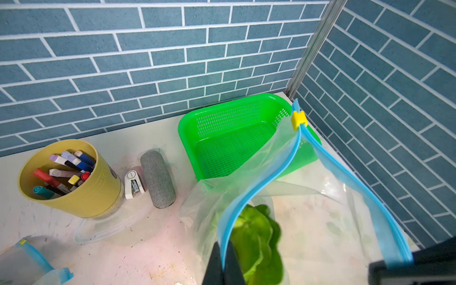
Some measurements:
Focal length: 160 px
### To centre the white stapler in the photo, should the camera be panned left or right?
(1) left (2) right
1

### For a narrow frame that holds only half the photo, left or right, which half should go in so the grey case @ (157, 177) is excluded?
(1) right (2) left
1

